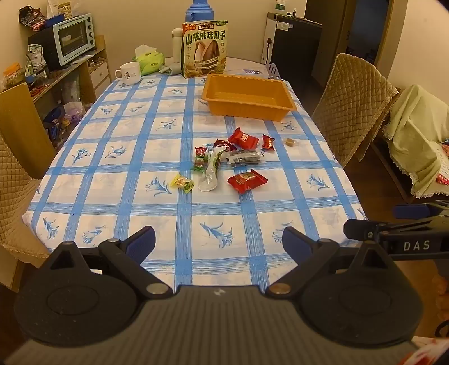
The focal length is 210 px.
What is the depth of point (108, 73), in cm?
137.9
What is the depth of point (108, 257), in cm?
7.2
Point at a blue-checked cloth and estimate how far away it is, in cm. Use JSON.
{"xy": [140, 157], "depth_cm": 47.3}
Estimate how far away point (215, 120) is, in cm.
59.3
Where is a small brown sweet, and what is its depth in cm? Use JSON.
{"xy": [290, 142], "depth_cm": 52.9}
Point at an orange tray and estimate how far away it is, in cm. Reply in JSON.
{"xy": [276, 84], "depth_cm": 68.1}
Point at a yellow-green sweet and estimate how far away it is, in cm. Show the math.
Position in the image: (182, 183)
Edges: (172, 179), (192, 188)
Apparent size = √((192 - 172)² + (188 - 179)²) = 22 px
Physical size ≈ 4.7 cm
Depth = focal length · physical size / apparent size = 210 · 4.7 / 22 = 44.9 cm
